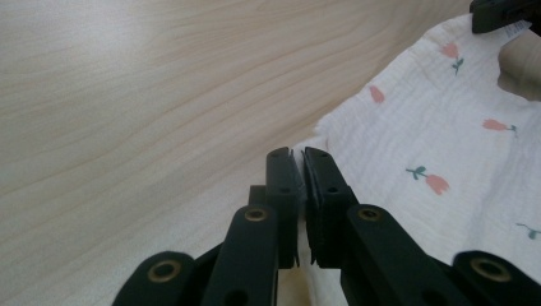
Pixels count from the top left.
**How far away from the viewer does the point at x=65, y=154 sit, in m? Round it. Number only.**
0.12

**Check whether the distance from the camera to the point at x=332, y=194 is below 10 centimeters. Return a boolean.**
True

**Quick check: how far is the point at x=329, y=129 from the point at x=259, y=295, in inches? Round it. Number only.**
5

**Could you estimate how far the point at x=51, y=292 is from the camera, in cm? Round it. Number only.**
10

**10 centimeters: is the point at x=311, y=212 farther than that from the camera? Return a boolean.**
False

